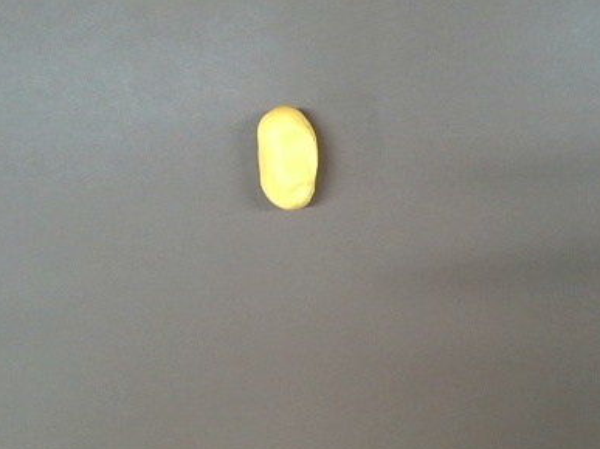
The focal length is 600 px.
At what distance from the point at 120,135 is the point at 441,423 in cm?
44.4

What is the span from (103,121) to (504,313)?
44.1cm

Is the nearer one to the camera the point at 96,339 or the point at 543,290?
the point at 543,290

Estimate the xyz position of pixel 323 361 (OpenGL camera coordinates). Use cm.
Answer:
(2.5, -14.5, -62.5)

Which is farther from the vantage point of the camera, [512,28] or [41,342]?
[41,342]

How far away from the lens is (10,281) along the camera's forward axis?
0.640 metres

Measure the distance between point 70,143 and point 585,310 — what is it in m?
0.542

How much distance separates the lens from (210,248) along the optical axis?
61.5 centimetres

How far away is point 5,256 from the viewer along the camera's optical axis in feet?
2.086

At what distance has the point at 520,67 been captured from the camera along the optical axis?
0.559m

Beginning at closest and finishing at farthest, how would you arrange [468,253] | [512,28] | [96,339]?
[512,28]
[468,253]
[96,339]

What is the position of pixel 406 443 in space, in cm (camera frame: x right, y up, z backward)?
(11.7, -24.1, -63.4)

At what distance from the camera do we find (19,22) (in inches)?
23.33

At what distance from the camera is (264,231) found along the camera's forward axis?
0.607 meters

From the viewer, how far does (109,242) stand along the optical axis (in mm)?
623

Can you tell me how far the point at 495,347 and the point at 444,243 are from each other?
0.125 meters

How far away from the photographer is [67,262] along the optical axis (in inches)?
24.84

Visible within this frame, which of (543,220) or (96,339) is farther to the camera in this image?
(96,339)

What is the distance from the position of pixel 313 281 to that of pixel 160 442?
0.254 m

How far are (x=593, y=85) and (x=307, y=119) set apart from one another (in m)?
0.270

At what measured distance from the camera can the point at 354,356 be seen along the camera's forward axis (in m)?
0.621

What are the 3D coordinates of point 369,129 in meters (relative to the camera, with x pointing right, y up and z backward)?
(0.068, 0.090, -0.581)

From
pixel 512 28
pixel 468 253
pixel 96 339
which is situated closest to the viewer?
pixel 512 28
